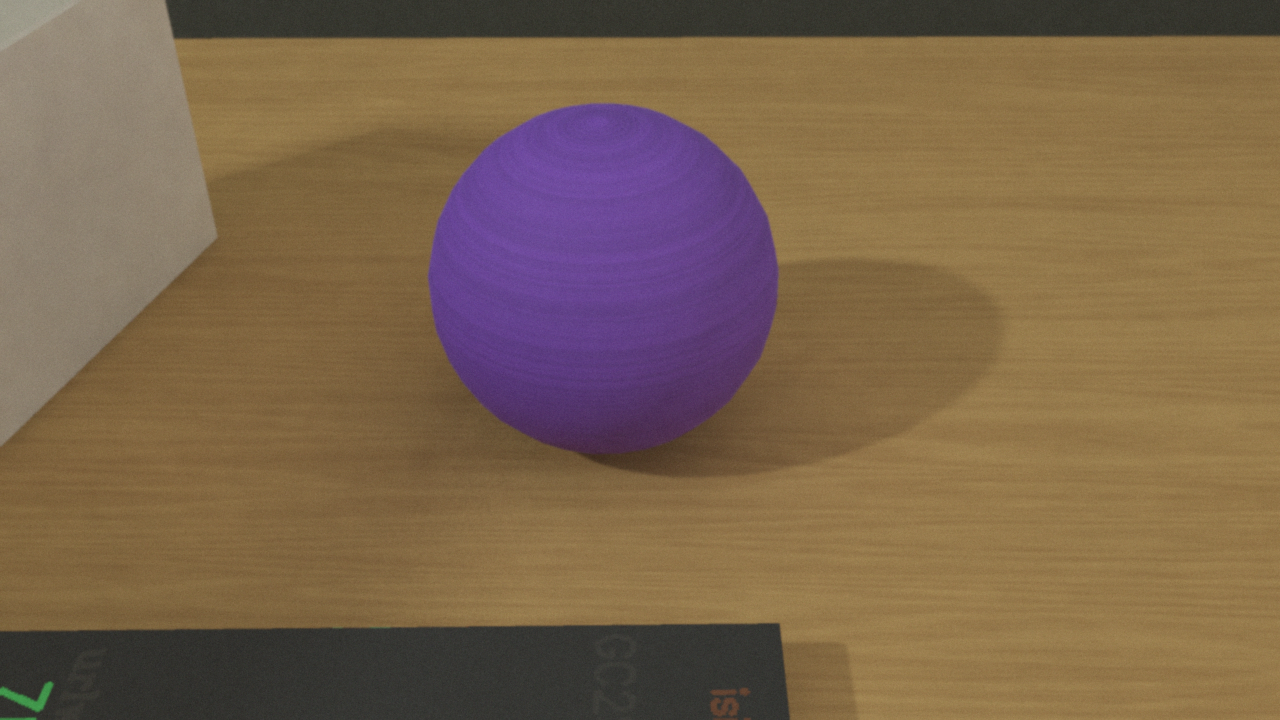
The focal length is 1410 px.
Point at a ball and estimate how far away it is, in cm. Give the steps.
Location: (603, 278)
Edge pixels: (515, 128), (691, 429)
Span in the image = sqrt((691 - 515)**2 + (429 - 128)**2) = 349 px
Physical span ~ 6.4 cm
Depth = focal length * physical span / span in the image = 1410 * 6.4 / 349 = 25.9 cm
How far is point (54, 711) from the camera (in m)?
0.215
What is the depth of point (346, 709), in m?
0.215
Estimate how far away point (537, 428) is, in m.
0.257
